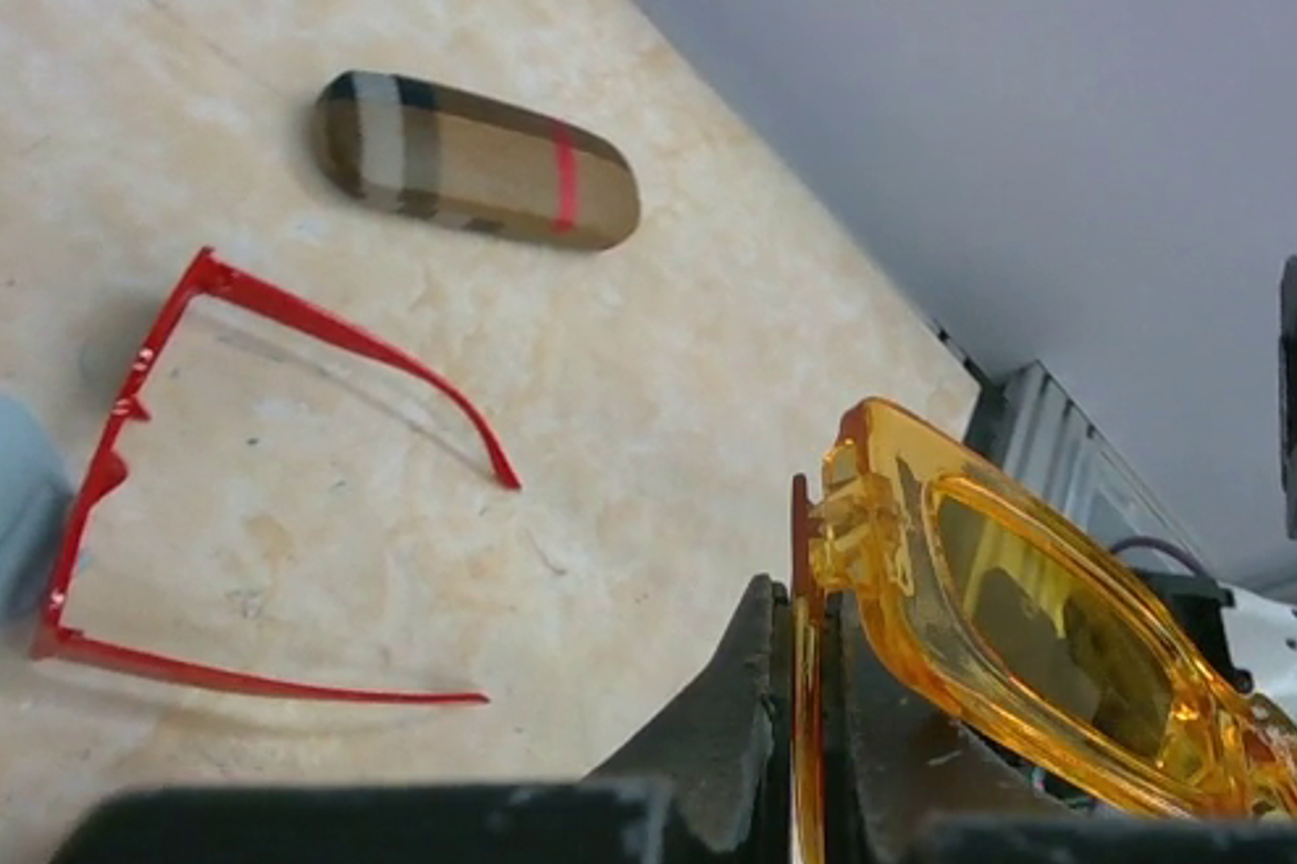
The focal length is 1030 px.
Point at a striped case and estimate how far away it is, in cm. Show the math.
Location: (445, 156)
Opposite edges: (313, 120), (640, 209)
Apparent span = √((640 − 313)² + (209 − 120)²) = 339 px
Real span ≈ 15.7 cm
Depth = focal length × real span ÷ apparent span = 1030 × 15.7 ÷ 339 = 47.7 cm
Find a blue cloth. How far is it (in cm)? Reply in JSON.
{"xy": [9, 471], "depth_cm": 32.4}
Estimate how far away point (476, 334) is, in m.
0.469
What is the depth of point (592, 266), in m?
0.535
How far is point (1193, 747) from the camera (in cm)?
13.4
